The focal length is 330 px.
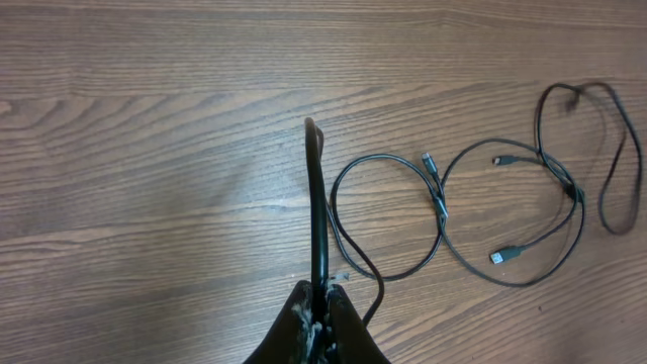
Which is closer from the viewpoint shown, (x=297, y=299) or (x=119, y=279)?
(x=297, y=299)

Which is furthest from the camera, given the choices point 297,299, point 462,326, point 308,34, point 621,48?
point 621,48

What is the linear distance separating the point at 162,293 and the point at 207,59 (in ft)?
0.794

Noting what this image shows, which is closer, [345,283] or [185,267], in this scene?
[185,267]

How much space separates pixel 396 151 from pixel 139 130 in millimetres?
283

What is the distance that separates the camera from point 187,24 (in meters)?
0.342

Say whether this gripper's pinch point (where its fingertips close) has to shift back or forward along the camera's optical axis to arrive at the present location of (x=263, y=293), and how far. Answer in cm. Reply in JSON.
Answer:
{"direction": "forward", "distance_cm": 24.8}

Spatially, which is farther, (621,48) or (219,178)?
(621,48)

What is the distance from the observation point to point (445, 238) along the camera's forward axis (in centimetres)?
40.8

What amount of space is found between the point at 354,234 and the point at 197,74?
0.243 m

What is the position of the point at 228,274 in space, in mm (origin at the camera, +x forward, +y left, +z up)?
(335, 98, -94)

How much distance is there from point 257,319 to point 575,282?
455 mm

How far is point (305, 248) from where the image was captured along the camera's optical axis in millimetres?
361

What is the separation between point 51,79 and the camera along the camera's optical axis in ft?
0.993

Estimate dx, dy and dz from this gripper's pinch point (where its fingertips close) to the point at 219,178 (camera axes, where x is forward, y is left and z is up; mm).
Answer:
(245, 107, 38)

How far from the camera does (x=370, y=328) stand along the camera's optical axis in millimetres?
376

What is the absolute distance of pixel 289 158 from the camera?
1.192 feet

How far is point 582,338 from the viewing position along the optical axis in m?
0.468

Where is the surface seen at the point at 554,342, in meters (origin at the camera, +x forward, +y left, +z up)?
(0.453, -0.321, -0.223)

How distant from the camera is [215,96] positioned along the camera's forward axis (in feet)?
1.132

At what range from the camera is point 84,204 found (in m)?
0.303

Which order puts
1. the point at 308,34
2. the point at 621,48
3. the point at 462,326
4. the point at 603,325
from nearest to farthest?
the point at 308,34 → the point at 462,326 → the point at 603,325 → the point at 621,48

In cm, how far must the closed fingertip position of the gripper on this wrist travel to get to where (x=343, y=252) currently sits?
27.9

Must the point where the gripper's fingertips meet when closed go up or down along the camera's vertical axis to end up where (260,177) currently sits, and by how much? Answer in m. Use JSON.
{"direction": "up", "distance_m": 0.039}

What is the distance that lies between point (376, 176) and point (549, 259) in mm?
290

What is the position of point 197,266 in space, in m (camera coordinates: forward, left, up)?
(0.327, 0.127, -0.084)

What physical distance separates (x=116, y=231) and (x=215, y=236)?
0.296ft
